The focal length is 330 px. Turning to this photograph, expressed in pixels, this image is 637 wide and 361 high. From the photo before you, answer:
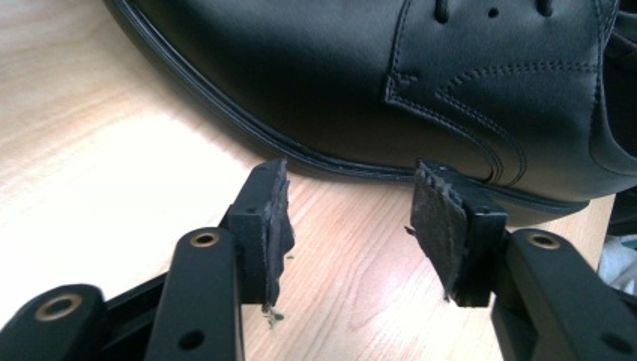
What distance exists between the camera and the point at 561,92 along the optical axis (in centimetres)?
12.3

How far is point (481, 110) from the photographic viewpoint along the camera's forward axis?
12.9 centimetres

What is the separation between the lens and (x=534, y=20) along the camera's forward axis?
0.382 feet

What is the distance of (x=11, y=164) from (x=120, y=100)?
0.046 metres

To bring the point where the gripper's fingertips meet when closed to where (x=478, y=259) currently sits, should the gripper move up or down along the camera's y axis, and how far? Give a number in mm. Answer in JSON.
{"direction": "down", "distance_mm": 17}

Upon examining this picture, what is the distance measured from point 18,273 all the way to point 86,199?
3.1 centimetres

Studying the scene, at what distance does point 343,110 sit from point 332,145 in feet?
0.065

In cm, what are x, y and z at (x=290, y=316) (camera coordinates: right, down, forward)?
(-1.2, 5.9, 14.0)

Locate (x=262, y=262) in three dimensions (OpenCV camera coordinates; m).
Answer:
(-0.013, 0.019, 0.076)

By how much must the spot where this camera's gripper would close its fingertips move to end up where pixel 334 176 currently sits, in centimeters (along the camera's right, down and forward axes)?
(-0.2, -0.4, 5.5)

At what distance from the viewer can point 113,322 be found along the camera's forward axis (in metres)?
0.063

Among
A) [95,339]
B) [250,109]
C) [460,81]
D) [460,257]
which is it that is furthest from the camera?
[250,109]

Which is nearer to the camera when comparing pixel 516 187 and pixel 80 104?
pixel 80 104

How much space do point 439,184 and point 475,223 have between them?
19 mm

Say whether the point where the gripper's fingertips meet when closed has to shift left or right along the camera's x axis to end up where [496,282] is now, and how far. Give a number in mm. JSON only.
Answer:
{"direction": "right", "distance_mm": 32}

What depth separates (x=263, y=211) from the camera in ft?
0.246

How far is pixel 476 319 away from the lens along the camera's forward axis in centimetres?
17.6

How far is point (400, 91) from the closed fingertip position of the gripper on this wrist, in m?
0.047

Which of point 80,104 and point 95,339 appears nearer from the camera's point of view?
point 95,339

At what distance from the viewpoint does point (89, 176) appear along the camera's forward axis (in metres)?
0.129

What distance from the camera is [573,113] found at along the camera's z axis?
0.126 meters

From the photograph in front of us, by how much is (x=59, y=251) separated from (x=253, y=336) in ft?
0.258

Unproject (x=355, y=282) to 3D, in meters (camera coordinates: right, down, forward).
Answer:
(0.017, 0.049, 0.157)

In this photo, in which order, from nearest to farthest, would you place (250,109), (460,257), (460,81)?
(460,257) → (460,81) → (250,109)

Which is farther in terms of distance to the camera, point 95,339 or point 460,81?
point 460,81

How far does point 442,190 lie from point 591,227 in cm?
22.8

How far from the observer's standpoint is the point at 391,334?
0.508 feet
